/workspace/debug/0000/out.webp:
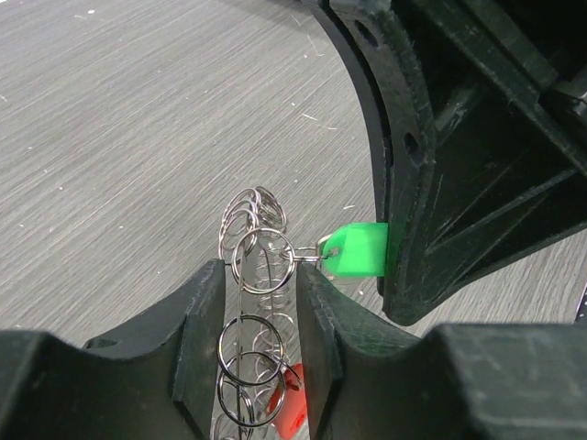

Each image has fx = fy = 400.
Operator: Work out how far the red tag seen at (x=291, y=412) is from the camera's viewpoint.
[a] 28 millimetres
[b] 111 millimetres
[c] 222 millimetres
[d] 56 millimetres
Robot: [c]
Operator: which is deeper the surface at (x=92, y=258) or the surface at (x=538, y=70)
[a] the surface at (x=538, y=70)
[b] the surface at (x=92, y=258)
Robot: [b]
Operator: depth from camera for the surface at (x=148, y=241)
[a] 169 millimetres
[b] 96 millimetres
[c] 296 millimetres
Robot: [c]
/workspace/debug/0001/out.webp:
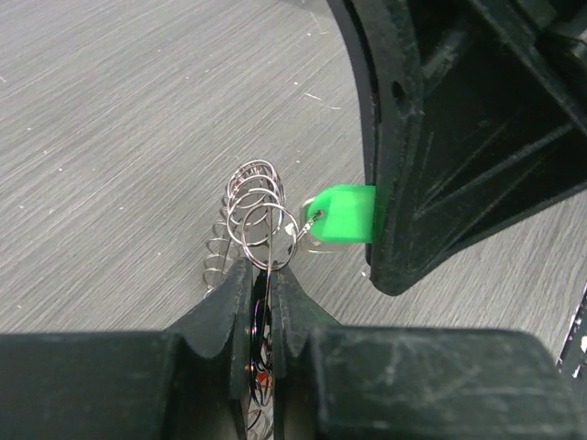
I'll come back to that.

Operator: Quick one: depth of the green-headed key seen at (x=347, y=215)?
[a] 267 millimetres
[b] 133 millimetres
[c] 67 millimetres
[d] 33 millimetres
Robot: [b]
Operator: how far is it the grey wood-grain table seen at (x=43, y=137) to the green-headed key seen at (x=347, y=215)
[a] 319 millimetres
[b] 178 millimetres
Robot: [a]
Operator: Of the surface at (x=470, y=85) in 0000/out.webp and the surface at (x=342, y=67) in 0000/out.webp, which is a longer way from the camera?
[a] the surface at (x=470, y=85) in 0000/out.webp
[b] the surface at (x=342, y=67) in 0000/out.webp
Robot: [b]
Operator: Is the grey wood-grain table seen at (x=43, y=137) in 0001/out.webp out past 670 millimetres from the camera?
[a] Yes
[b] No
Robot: [b]
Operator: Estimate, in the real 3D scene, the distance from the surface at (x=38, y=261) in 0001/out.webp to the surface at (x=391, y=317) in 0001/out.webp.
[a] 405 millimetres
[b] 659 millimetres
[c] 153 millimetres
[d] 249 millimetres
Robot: [d]
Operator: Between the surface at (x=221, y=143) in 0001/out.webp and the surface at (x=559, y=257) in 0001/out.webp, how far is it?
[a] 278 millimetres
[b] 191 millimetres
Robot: [a]
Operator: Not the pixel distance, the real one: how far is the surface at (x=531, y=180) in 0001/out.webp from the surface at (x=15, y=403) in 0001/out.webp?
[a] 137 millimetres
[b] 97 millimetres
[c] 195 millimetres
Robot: [a]
